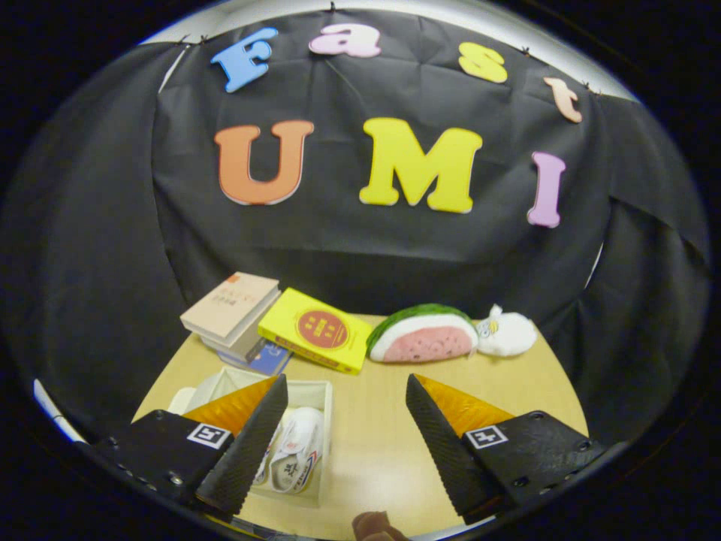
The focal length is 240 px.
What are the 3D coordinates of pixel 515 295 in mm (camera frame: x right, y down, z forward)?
(488, 88, 644)

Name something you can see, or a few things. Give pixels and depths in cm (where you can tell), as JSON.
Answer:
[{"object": "white shoe", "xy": [297, 451]}, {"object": "storage box", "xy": [321, 391]}, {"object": "small white plush", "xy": [506, 332], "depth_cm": 41.1}, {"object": "table", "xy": [379, 436], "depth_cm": 29.5}, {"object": "watermelon-slice toy", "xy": [422, 333], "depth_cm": 39.7}, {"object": "yellow book", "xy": [315, 330], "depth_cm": 42.9}]

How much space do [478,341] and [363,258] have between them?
366mm

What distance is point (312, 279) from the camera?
677 mm

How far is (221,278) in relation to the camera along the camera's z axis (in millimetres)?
713

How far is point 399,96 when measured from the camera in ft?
1.451

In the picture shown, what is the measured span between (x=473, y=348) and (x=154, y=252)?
1.044 metres

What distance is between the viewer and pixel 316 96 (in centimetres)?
46.4

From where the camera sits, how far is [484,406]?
8.9 centimetres

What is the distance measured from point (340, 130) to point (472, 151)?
350 millimetres

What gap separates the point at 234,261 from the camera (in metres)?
0.677

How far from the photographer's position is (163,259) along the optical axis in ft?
2.277

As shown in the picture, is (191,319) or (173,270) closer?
(191,319)

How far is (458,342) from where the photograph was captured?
402mm

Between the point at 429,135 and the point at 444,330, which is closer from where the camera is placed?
the point at 444,330

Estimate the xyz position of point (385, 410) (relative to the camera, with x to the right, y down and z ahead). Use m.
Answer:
(0.043, 0.266, 0.336)

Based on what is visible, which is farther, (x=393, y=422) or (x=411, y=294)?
(x=411, y=294)

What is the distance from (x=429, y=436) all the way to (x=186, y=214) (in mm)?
876
